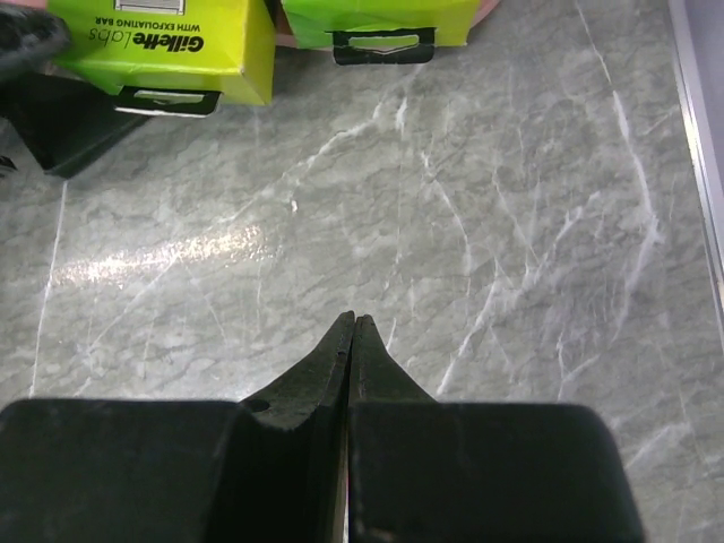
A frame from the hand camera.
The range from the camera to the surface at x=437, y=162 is 291 mm.
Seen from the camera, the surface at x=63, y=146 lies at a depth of 271 mm.
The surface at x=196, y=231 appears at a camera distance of 295 mm.
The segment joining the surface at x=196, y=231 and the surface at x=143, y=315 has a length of 67 mm.
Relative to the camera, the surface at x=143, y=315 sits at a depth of 298 mm.
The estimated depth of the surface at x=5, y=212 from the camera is 297 mm.
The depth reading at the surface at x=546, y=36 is 287 mm.
